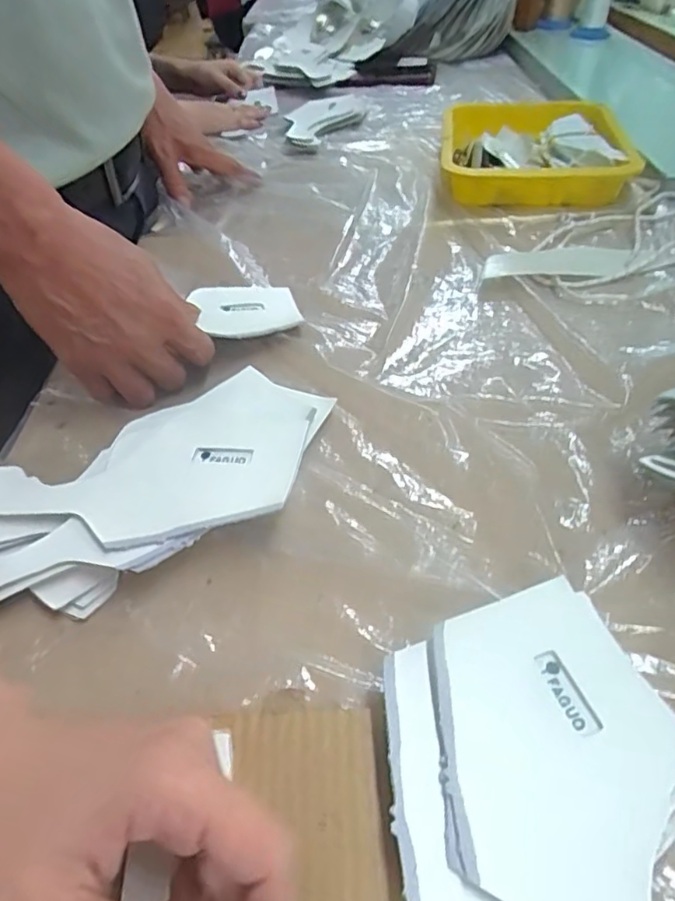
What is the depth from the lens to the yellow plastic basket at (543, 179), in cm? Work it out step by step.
Opposite edges: (440, 160), (644, 160)
Physical size across the line of sight ≈ 22.5 cm
Size in pixels = 644 - 440 = 204 px
Focal length ≈ 600 px
Distance from the camera = focal length * physical size / size in pixels = 600 * 22.5 / 204 = 66.2 cm
